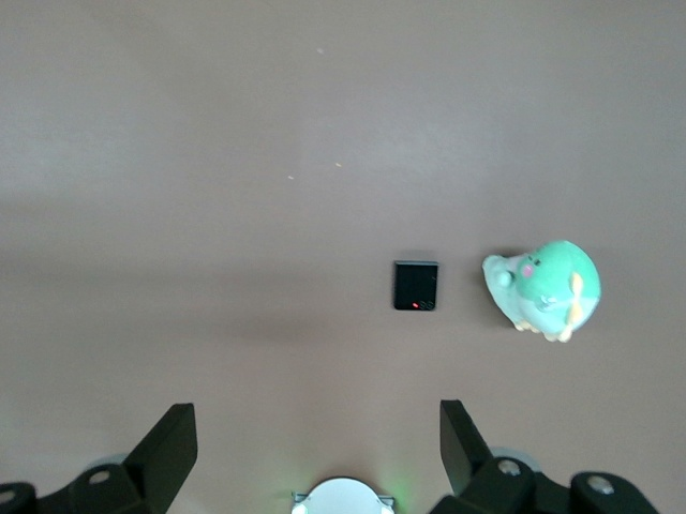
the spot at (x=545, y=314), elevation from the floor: 16 cm
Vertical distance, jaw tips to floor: 54 cm
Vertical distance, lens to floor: 69 cm
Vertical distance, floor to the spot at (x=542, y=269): 15 cm
